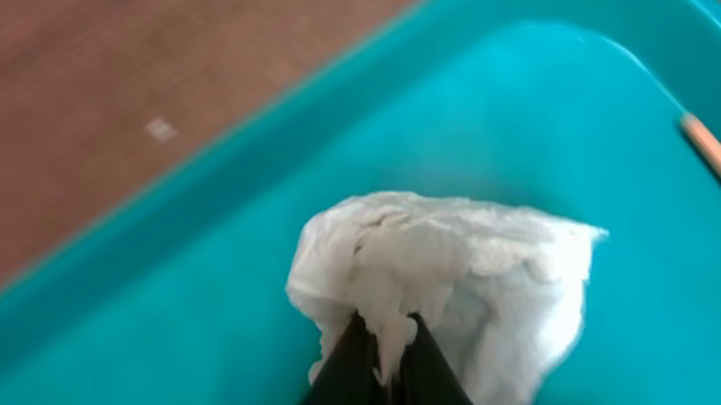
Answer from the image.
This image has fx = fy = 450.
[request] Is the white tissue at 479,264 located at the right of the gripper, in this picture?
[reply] yes
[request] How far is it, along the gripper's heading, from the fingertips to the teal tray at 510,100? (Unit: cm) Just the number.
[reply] 5.0
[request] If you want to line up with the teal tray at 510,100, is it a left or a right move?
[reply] right
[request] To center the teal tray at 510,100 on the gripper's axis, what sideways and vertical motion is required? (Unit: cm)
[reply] 3.5 right, then 3.7 up
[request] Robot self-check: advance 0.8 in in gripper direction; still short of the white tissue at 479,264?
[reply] no
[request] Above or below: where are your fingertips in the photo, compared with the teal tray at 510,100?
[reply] below
